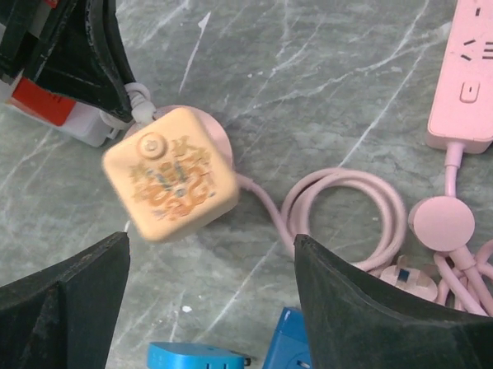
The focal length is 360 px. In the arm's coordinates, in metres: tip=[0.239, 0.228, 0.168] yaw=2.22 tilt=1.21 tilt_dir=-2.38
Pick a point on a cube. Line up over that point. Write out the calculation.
Cube: at (169, 173)
Going straight down, the gripper lands at: (277, 276)
Gap right in the image ≈ -0.027 m
Gap up in the image ≈ 0.039 m
Image right, in the arm's axes = (cos(yaw), sin(yaw)) = (cos(2.22), sin(2.22)) = (-0.605, 0.797)
Image up, in the arm's axes = (-sin(yaw), cos(yaw)) = (-0.797, -0.605)
Move = gap right × image right + gap up × image up = -0.027 × (-0.605, 0.797) + 0.039 × (-0.797, -0.605) = (-0.015, -0.045) m
Target = tip + move = (0.239, 0.228) + (-0.015, -0.045) = (0.224, 0.183) m
Distance to move = √((-0.015)² + (-0.045)²) = 0.047 m
Lined up to begin with (within 0.02 m)? 0.047 ≥ 0.02, so no
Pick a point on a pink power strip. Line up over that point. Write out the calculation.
Pink power strip: at (474, 74)
Going straight down, the gripper lands at: (277, 276)
Gap right in the image ≈ 0.160 m
Gap up in the image ≈ 0.140 m
Image right, in the arm's axes = (cos(yaw), sin(yaw)) = (cos(2.22), sin(2.22)) = (-0.605, 0.797)
Image up, in the arm's axes = (-sin(yaw), cos(yaw)) = (-0.797, -0.605)
Move = gap right × image right + gap up × image up = 0.160 × (-0.605, 0.797) + 0.140 × (-0.797, -0.605) = (-0.208, 0.043) m
Target = tip + move = (0.239, 0.228) + (-0.208, 0.043) = (0.031, 0.271) m
Distance to move = √((-0.208)² + 0.043²) = 0.212 m
Lined up to begin with (within 0.02 m)? 0.212 ≥ 0.02, so no
